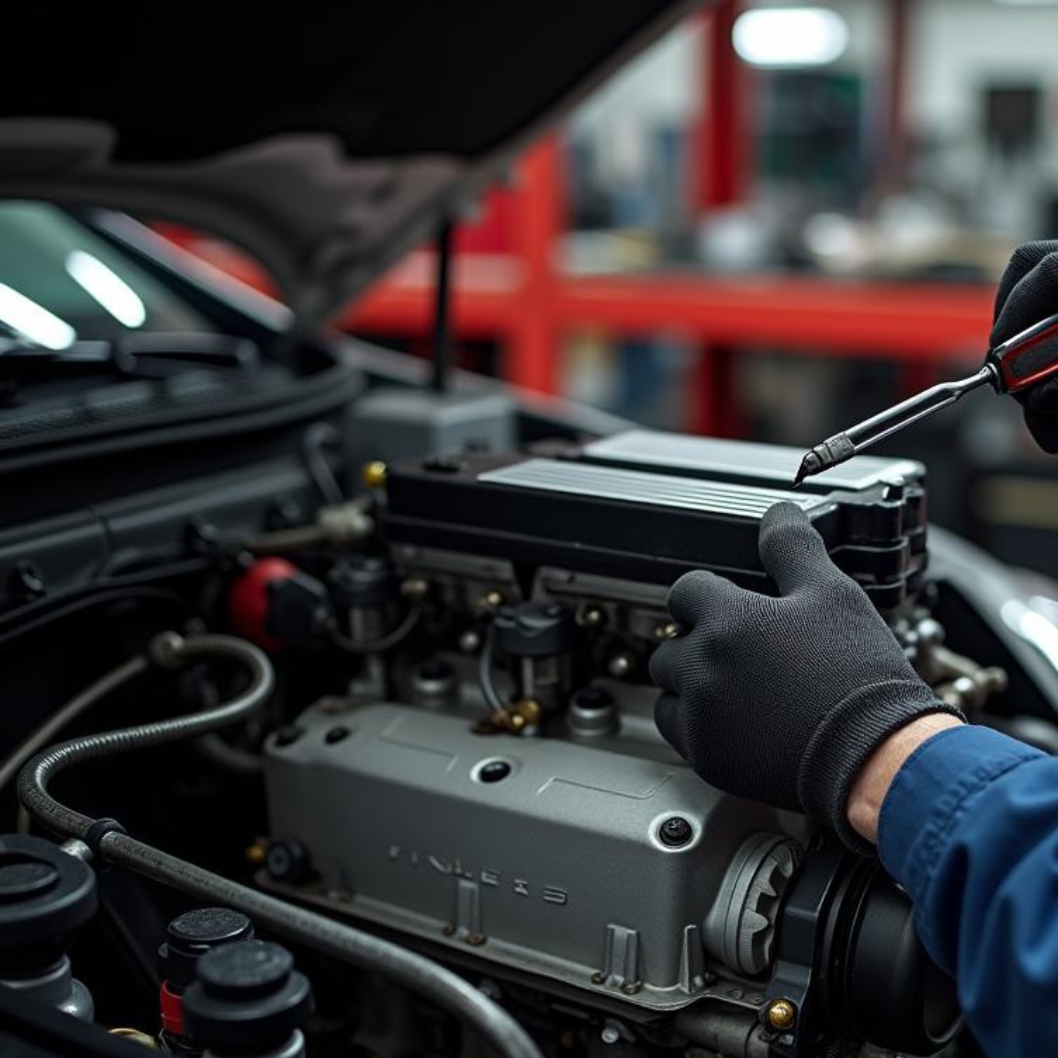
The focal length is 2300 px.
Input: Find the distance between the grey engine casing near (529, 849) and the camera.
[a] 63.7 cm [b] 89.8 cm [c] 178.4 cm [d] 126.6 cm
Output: d
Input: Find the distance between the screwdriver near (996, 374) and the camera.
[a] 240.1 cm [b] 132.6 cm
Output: b
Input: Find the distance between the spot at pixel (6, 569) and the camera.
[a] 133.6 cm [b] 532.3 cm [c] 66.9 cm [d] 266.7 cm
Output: a
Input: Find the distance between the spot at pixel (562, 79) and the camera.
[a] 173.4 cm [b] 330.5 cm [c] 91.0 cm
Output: a
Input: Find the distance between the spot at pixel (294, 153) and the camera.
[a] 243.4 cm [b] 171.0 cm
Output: b
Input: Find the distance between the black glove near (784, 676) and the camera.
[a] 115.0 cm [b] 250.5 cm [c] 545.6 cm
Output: a
